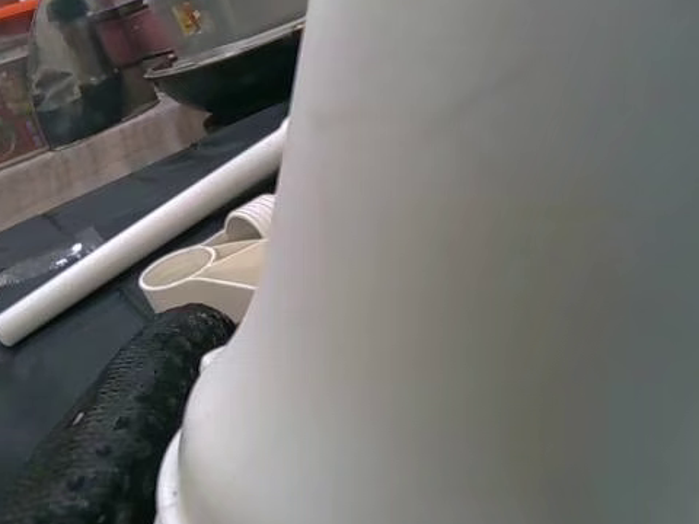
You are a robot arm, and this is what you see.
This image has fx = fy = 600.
camera-to-point (645, 166) distance - 65 millimetres
camera-to-point (510, 405) distance - 64 millimetres
camera-to-point (6, 117) distance - 1159 millimetres
camera-to-point (340, 433) distance - 64 millimetres
camera-to-point (337, 520) distance - 60 millimetres
camera-to-point (418, 447) distance - 63 millimetres
depth reading for point (174, 166) - 768 millimetres
